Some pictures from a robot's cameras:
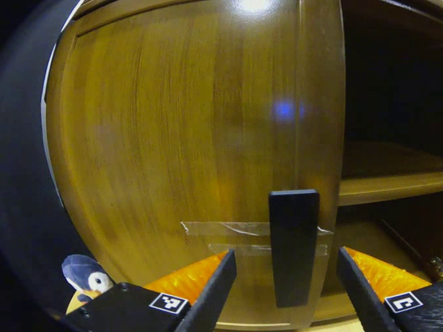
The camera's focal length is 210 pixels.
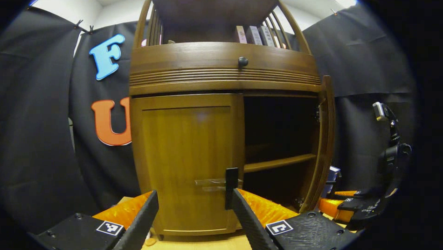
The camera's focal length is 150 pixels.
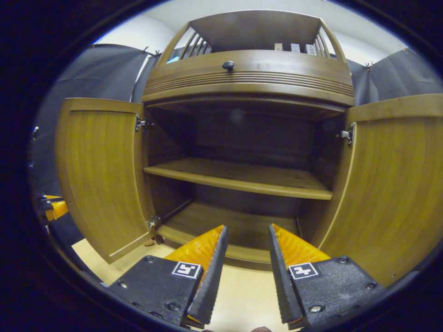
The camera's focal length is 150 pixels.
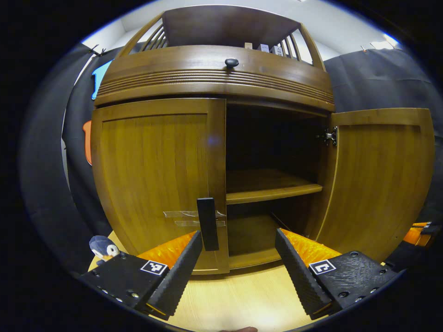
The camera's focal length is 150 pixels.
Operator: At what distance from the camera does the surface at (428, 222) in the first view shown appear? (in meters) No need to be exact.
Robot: 0.24
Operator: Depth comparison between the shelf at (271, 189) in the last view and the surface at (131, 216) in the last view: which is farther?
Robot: shelf at (271, 189) in the last view
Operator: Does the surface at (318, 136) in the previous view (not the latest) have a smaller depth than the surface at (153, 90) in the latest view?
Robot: no
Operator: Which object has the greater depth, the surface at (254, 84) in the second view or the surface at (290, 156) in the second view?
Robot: surface at (290, 156) in the second view
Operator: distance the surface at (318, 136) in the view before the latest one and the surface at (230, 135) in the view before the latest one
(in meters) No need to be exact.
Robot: 0.36
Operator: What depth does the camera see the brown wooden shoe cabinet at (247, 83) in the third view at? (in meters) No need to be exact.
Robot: 0.26
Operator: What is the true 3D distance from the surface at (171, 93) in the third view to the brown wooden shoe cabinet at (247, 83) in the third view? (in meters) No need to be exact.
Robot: 0.19
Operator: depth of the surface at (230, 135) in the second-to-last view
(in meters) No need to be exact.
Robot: 0.62
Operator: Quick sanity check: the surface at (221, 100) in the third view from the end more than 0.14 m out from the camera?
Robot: yes
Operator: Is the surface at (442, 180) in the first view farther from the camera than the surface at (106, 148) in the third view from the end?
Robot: no
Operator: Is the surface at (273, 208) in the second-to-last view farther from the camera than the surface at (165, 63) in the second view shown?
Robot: yes
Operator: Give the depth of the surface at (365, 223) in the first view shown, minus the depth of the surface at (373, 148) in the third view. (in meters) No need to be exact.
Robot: 0.30
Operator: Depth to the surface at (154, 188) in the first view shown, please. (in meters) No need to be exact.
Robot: 0.16
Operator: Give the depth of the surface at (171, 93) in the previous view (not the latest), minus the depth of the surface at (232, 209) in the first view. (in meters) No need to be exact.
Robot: 0.17
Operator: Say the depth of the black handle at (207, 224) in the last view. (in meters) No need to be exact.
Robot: 0.25
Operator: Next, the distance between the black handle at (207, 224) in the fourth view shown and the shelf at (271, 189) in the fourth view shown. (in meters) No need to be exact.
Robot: 0.16
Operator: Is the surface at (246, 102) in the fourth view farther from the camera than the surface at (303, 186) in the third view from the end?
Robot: no
